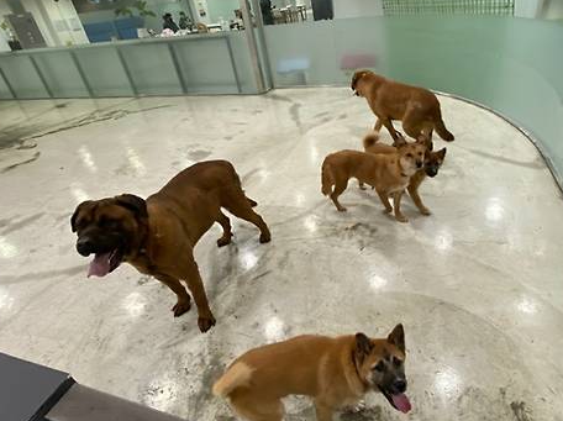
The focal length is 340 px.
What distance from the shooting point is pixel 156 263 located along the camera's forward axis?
1.92 m

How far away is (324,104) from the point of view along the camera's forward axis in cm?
555

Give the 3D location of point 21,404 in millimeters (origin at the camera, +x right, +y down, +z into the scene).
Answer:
(-413, 312, 641)

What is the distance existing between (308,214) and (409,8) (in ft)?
13.4

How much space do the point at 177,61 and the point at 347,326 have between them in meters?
6.85

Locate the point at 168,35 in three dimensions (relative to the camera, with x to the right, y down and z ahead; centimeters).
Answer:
(-219, -351, 707)

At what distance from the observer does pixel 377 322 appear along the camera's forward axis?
6.56 ft

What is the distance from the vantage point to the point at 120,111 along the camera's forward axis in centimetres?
719

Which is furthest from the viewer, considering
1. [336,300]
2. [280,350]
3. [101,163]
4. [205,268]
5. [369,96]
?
[101,163]

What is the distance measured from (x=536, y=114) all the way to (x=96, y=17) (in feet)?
28.2

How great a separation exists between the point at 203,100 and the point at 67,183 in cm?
316

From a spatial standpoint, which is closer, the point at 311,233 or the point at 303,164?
the point at 311,233

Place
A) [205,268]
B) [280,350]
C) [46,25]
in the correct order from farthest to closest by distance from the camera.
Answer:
1. [46,25]
2. [205,268]
3. [280,350]

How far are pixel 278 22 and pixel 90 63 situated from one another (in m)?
4.54

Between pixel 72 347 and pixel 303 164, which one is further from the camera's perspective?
pixel 303 164

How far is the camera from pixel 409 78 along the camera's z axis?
5422 mm

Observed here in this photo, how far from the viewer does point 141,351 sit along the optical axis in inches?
87.2

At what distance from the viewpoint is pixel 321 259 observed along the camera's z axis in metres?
2.53

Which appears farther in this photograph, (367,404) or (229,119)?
(229,119)

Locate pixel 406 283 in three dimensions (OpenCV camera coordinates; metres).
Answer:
(0.84, 0.48, 2.20)

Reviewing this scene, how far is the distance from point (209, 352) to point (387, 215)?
1.68 meters

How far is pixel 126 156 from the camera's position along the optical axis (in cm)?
497

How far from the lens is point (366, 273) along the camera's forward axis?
2.34 meters
